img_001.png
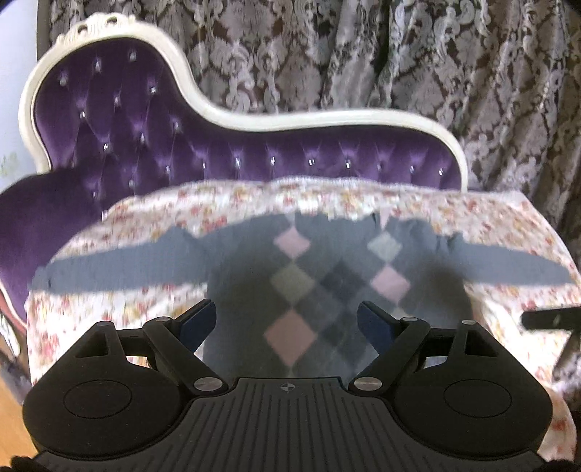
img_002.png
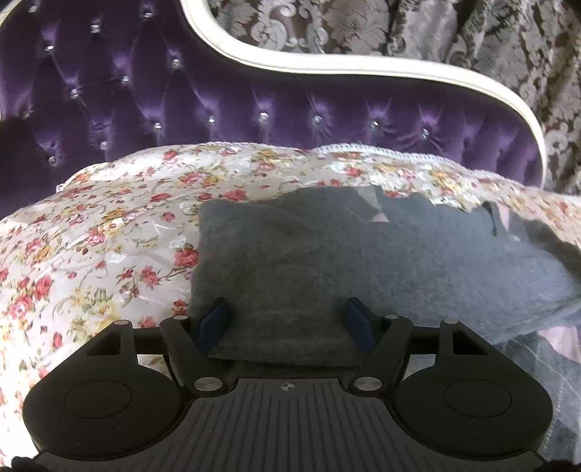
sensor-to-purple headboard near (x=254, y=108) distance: 41 cm
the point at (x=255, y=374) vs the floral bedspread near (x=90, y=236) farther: the floral bedspread near (x=90, y=236)
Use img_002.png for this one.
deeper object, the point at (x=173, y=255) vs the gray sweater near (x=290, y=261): the point at (x=173, y=255)
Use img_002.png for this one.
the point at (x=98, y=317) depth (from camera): 14 cm
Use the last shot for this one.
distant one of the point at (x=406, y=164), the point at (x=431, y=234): the point at (x=406, y=164)
